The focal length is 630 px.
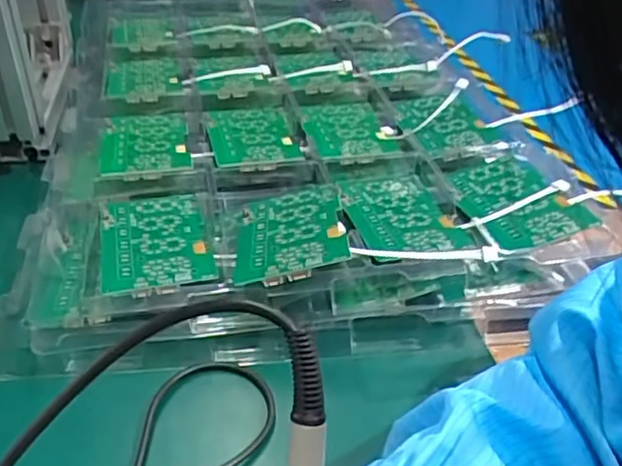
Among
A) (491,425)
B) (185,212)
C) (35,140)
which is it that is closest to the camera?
(491,425)

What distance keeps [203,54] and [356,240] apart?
1.455 feet

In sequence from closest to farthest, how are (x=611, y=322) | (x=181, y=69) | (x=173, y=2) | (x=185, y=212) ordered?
(x=611, y=322) < (x=185, y=212) < (x=181, y=69) < (x=173, y=2)

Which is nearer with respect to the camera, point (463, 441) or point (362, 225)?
point (463, 441)

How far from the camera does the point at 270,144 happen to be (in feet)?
2.02

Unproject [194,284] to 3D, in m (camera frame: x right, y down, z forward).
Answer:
(-0.080, 0.036, 0.429)

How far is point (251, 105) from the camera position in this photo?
2.273ft

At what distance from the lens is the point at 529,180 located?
0.56 m

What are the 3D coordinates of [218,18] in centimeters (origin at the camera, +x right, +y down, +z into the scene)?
(-13.6, -31.6, 92.0)

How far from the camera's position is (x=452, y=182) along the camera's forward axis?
589 millimetres

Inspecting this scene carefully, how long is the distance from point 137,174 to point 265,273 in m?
0.20

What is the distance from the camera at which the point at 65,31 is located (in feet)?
2.44

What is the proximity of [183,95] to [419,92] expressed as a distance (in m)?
0.27

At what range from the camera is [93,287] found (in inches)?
18.77

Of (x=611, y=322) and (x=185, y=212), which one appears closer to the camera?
(x=611, y=322)

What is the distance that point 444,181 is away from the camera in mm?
594

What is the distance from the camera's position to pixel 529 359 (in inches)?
14.53

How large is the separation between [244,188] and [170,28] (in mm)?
419

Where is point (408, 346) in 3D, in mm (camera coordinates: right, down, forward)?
(72, 84, 465)

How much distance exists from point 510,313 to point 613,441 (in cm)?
15.5

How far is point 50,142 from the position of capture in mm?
629

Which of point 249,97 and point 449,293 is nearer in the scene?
point 449,293

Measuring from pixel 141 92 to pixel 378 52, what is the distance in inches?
12.87
